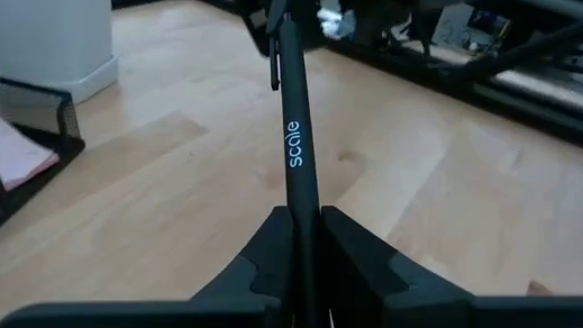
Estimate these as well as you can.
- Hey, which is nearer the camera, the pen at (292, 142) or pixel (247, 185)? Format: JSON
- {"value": "pen at (292, 142)"}
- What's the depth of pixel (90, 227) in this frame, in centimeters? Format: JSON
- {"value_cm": 23.9}
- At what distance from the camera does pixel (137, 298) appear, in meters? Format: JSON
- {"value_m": 0.207}
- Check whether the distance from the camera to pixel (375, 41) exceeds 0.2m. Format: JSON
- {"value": true}
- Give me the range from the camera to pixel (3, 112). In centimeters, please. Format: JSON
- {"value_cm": 28.6}
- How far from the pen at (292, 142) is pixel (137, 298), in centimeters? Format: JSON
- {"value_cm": 15.1}
